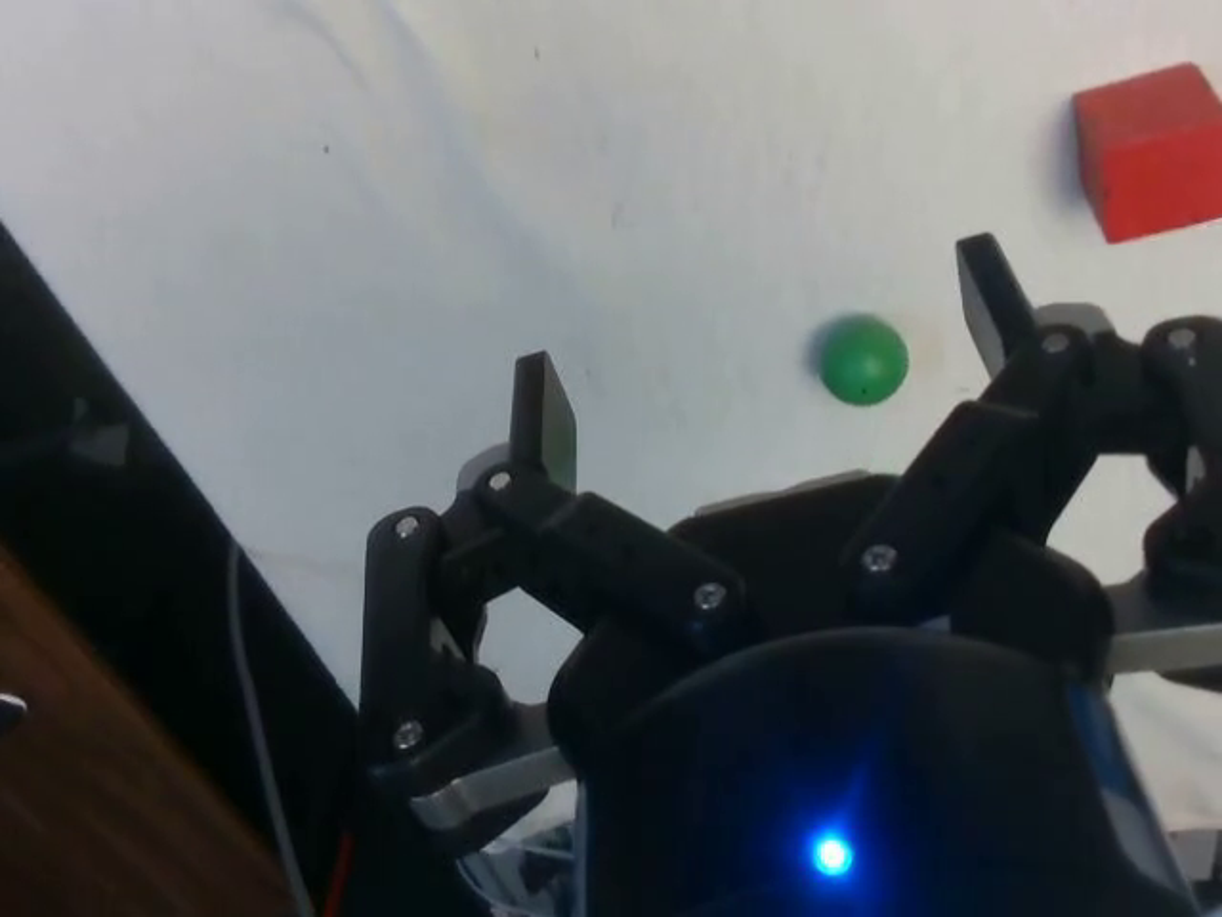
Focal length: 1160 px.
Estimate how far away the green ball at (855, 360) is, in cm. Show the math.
Actual span ≈ 4.3 cm
Edge pixels: (827, 390), (890, 326)
Span in pixels = √((890 - 827)² + (390 - 326)²) = 90 px
Depth = focal length × actual span / span in pixels = 1160 × 4.3 / 90 = 55.4 cm
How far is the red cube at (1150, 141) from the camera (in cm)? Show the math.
Actual span ≈ 6.6 cm
Edge pixels: (1135, 77), (1171, 230)
Span in pixels = √((1171 - 1135)² + (230 - 77)²) = 157 px
Depth = focal length × actual span / span in pixels = 1160 × 6.6 / 157 = 48.8 cm
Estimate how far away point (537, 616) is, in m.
0.773
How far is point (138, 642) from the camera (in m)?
1.669
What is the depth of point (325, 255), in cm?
58.5
